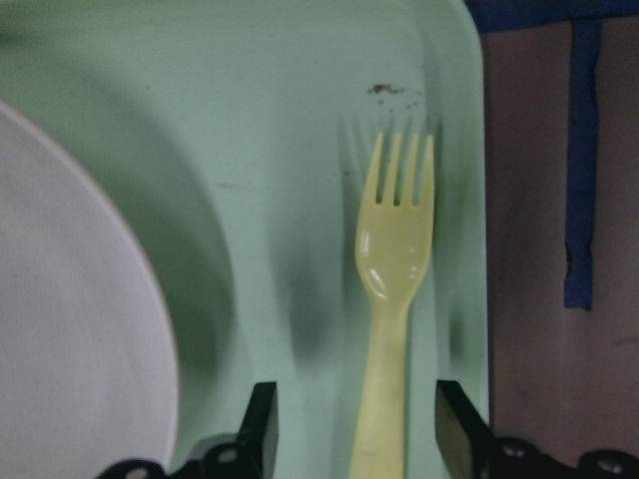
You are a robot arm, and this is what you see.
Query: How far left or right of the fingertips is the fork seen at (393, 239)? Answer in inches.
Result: It comes to 0.5 in to the right.
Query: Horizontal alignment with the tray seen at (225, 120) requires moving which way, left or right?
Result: Left, as far as I can tell.
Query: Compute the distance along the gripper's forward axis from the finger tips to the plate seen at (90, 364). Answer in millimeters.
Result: About 5 mm.
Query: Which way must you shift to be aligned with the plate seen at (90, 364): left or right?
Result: Confirmed: left.
